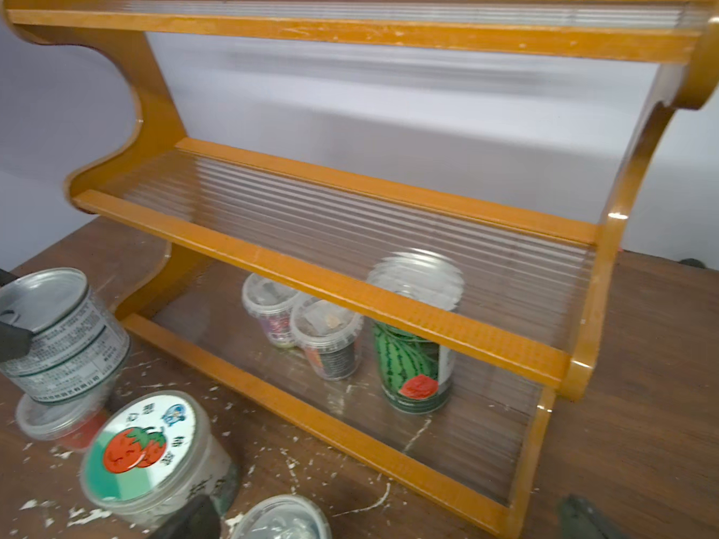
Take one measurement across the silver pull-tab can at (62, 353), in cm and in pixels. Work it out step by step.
True size ≈ 9.8 cm
Opposite edges: (15, 281), (89, 393)
Size in the image = √((89 − 15)² + (393 − 281)²) = 134 px
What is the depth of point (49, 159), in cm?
61.3
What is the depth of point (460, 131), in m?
0.504
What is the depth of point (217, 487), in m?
0.292
